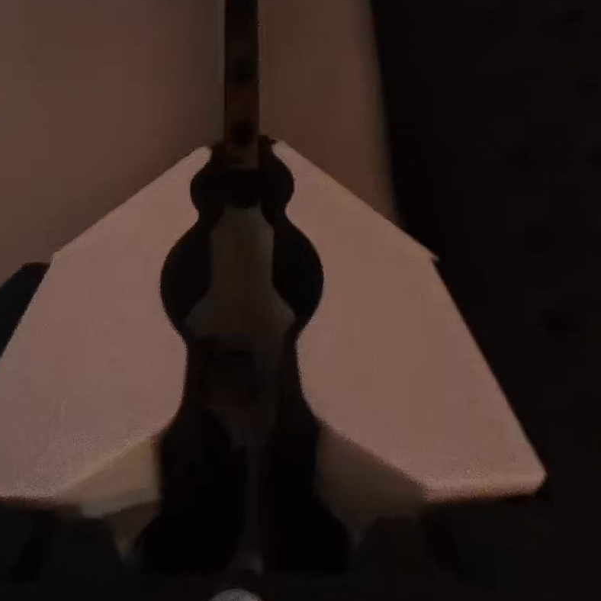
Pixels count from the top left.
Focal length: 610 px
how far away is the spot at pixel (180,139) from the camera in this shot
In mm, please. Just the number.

164

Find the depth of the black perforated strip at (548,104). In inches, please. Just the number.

6.5

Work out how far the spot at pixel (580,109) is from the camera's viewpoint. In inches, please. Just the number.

6.5

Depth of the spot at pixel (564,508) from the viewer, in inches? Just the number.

2.7

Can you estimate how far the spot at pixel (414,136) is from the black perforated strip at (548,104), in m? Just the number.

0.036

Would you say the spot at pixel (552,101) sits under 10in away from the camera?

yes

